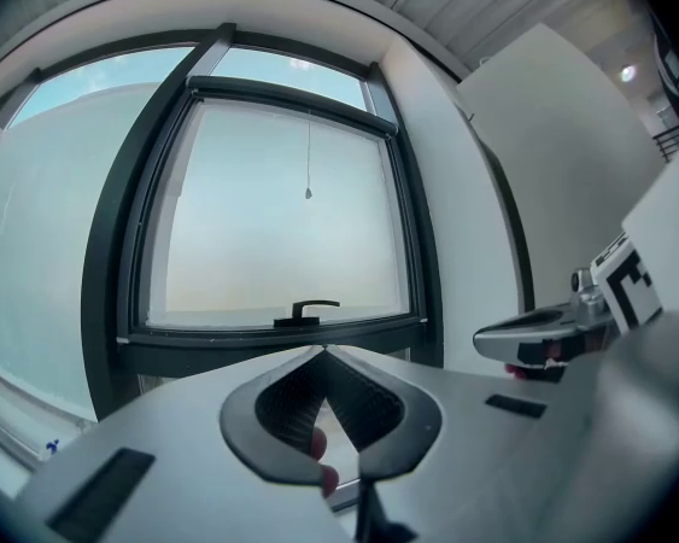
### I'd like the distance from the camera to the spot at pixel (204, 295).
Maybe 37.4 centimeters.

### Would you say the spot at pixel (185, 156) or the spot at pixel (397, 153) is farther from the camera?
I'd go with the spot at pixel (397, 153).

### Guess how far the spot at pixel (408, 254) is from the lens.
The spot at pixel (408, 254) sits about 61.4 centimeters away.

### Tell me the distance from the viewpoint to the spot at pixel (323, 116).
Its depth is about 53.2 centimeters.

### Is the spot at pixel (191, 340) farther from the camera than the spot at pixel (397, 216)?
no

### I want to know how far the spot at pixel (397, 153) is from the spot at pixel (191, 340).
My estimate is 90.9 centimeters.

